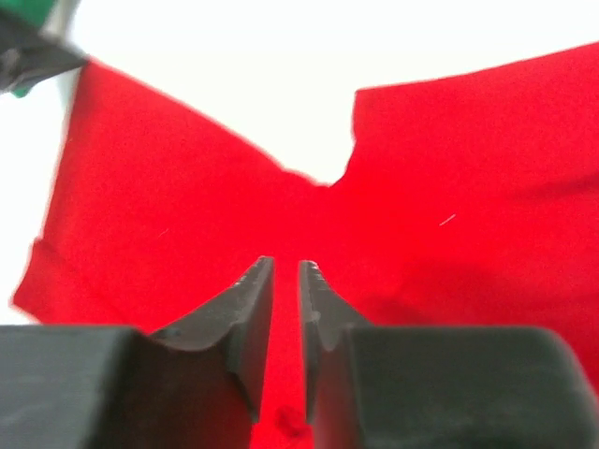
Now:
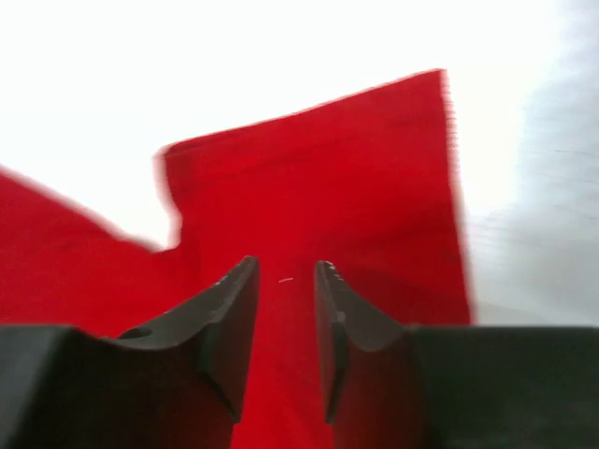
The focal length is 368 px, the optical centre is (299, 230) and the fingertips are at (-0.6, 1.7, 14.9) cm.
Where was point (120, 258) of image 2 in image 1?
[282, 187]
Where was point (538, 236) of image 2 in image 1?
out of view
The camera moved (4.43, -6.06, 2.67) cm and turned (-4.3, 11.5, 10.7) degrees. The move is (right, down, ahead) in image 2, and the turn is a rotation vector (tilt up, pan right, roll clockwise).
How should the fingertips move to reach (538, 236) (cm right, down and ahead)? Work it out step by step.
In image 1: out of view, so can't triangulate
Depth by eye ≈ 16.6 cm
Right of the camera = (x − centre x) × depth / focal length = (538 − 299) × 16.6 / 368 = 10.8 cm
Down from the camera = (y − centre y) × depth / focal length = (236 − 230) × 16.6 / 368 = 0.3 cm
From the fingertips = (right, down, depth) − fingertips = (10.8, 0.3, 16.6) − (-0.6, 1.7, 14.9) = (11.4, -1.4, 1.7) cm
Between the fingers? no
